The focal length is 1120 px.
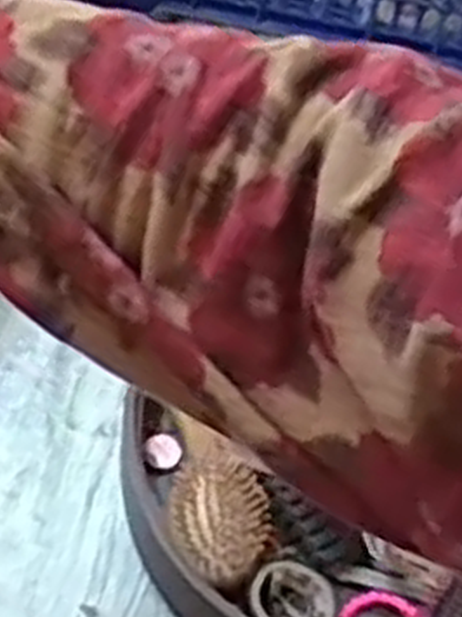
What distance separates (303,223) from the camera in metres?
0.284

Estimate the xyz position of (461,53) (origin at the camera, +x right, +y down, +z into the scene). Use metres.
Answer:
(0.195, -0.216, 0.935)

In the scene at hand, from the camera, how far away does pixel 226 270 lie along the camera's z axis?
29.1 cm

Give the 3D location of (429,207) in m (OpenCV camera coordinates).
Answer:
(0.047, -0.024, 0.265)

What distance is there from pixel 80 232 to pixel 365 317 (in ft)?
0.248

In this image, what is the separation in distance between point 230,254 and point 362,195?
39 mm

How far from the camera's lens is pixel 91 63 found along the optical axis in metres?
0.289

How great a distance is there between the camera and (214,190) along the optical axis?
29.1cm

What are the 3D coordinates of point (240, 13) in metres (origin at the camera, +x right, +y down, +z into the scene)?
(0.008, -0.254, 0.945)

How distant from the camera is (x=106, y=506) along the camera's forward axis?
67.1 cm

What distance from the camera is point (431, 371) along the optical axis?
269 mm

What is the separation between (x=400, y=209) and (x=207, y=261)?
5.4cm

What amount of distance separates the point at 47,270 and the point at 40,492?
1.283 feet

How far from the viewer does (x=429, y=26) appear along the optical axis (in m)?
0.929

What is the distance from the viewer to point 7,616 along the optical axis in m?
0.624

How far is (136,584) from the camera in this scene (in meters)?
0.643
